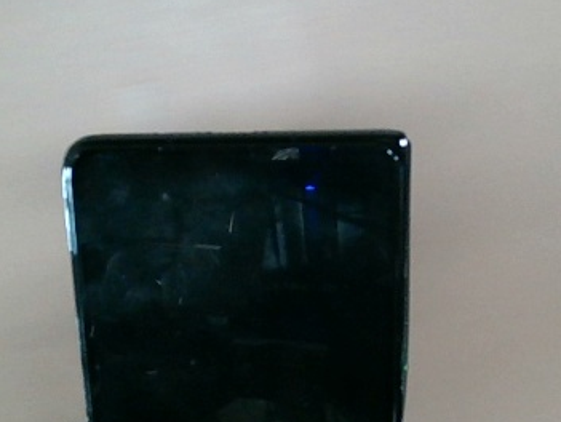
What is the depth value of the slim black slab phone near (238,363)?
Roughly 13.6 centimeters from the viewpoint.
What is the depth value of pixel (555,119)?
Roughly 33.7 centimeters from the viewpoint.
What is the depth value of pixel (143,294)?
Roughly 13.4 centimeters from the viewpoint.
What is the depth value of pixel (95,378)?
Roughly 13.8 centimeters from the viewpoint.
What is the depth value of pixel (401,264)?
Roughly 13.1 centimeters from the viewpoint.
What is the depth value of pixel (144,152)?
Roughly 12.9 centimeters from the viewpoint.
